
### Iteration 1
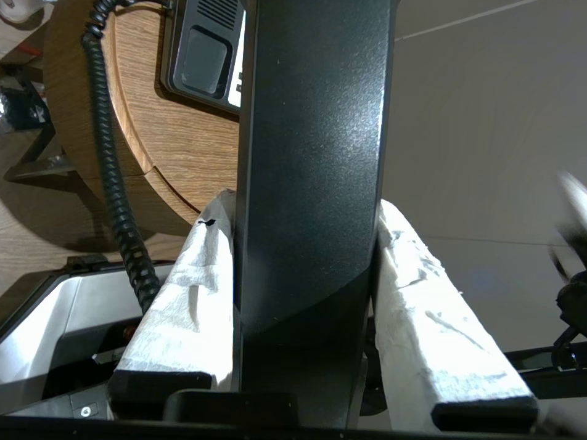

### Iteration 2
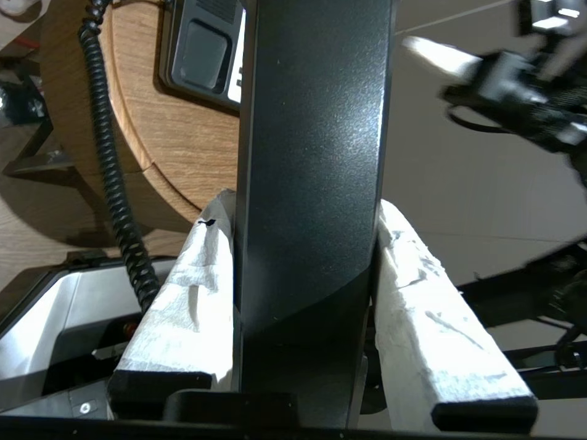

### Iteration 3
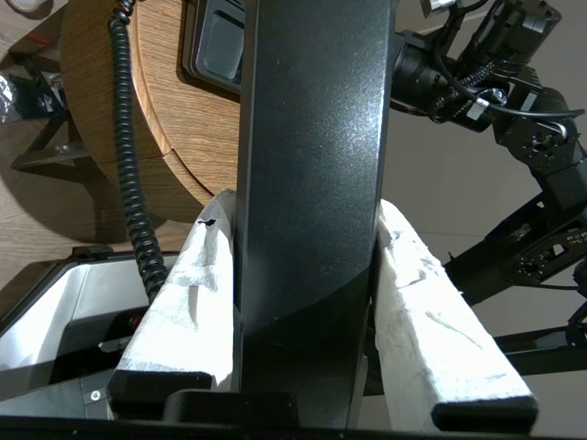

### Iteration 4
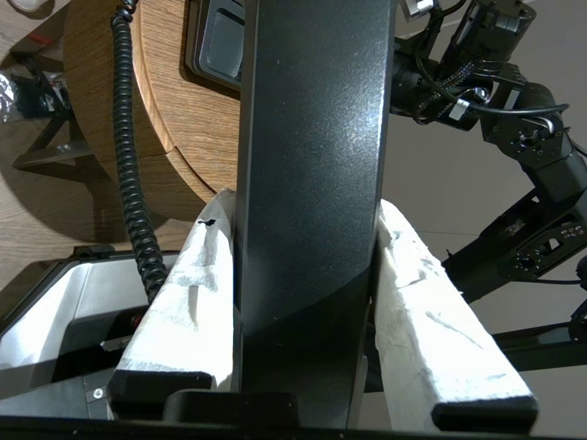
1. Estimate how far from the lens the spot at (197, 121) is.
About 411 millimeters.
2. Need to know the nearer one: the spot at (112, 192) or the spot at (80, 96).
It's the spot at (80, 96).
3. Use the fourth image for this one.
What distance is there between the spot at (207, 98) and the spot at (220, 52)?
Just about 50 millimeters.
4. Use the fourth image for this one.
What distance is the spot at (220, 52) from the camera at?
392 millimeters, roughly.
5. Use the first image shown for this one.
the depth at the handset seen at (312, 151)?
It's roughly 85 millimeters from the lens.
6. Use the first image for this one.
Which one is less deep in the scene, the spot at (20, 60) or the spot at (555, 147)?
The spot at (20, 60) is the nearer one.
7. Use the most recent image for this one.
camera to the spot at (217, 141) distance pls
429 millimeters.
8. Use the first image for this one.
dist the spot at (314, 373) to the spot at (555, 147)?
Roughly 936 millimeters in a straight line.
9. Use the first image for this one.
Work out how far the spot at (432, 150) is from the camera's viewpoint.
About 1009 millimeters.
